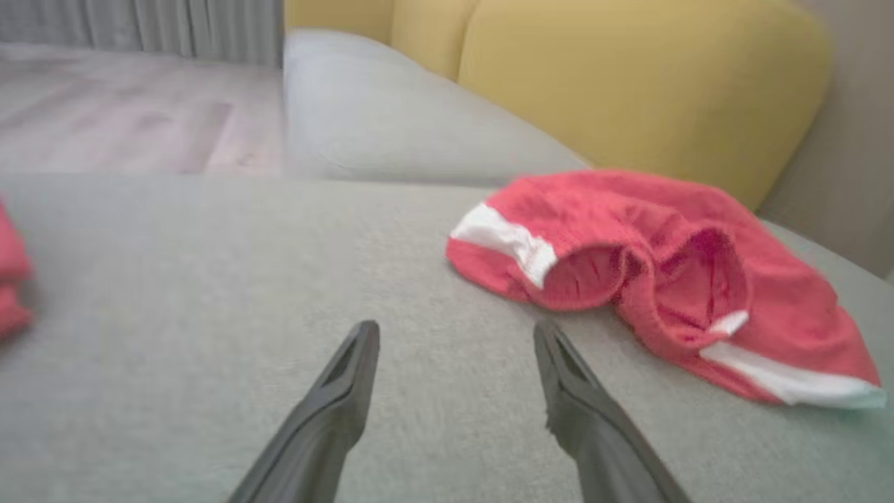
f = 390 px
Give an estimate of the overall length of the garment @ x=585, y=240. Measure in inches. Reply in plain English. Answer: The real-world length of the garment @ x=585, y=240 comes to approximately 9.6 in.
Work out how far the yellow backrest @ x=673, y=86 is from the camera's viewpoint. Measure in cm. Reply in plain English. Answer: The yellow backrest @ x=673, y=86 lies at roughly 66.4 cm from the camera.
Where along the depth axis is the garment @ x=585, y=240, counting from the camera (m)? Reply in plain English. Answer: From the lens, the garment @ x=585, y=240 is about 0.213 m away.
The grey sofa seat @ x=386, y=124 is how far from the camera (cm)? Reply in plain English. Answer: The estimated depth of the grey sofa seat @ x=386, y=124 from the camera is 65.2 cm.
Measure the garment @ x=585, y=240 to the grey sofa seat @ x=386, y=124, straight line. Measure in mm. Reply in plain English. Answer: The real-world distance between the garment @ x=585, y=240 and the grey sofa seat @ x=386, y=124 is approximately 547 mm.
